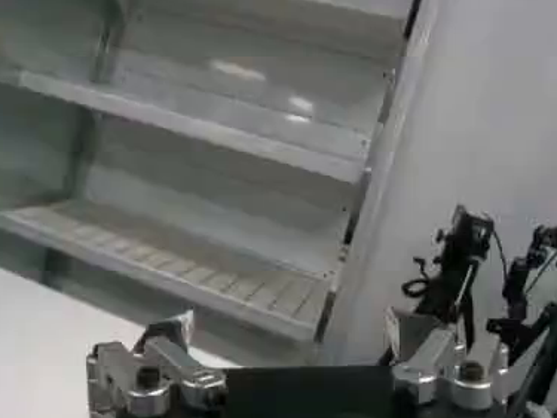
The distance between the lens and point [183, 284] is 1.148m.
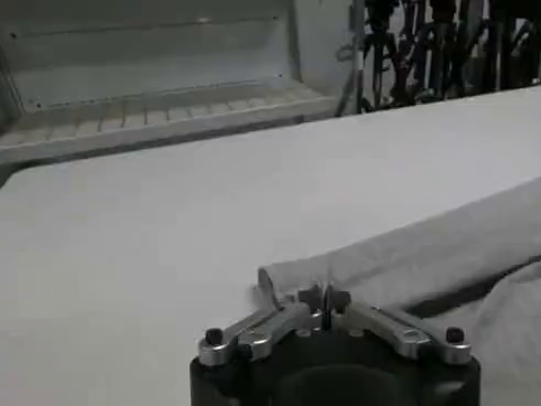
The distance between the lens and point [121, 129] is 0.958m.
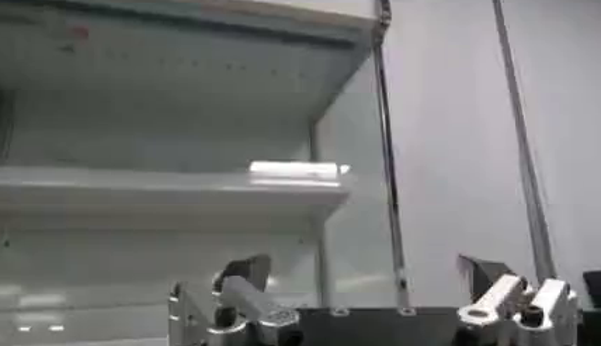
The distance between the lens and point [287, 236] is 1.457m.
